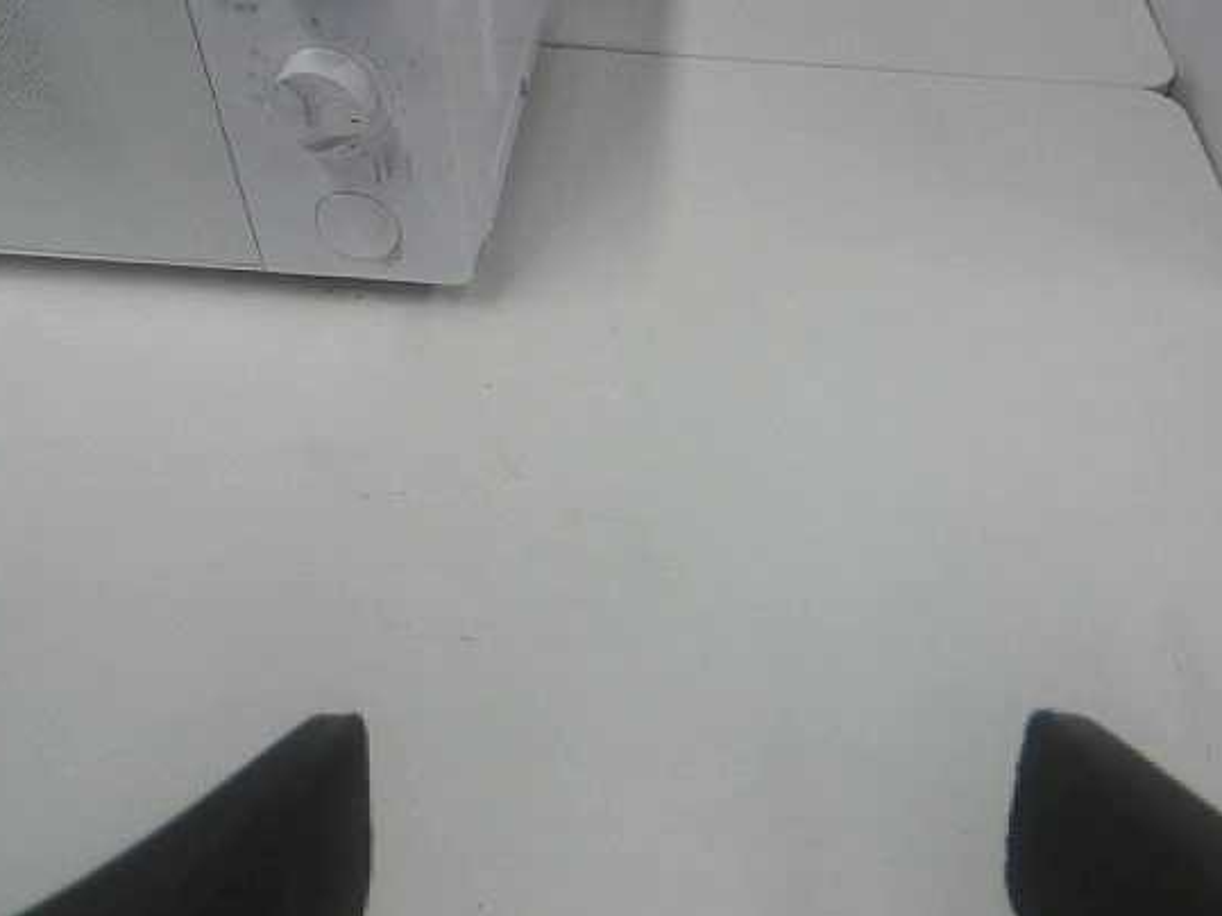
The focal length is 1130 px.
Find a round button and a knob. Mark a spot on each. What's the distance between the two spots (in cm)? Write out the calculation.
Round button: at (357, 225), depth ≈ 49.1 cm
Knob: at (325, 91), depth ≈ 42.4 cm
Difference across the image ≈ 3.4 cm
Depth difference = 49.1 − 42.4 = 6.7 cm
Total distance = √(difference across the image² + depth difference²) = √(3.4² + 6.7²) = 7.5 cm
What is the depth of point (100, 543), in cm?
43.3
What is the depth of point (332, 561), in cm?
43.3
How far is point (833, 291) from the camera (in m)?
0.554
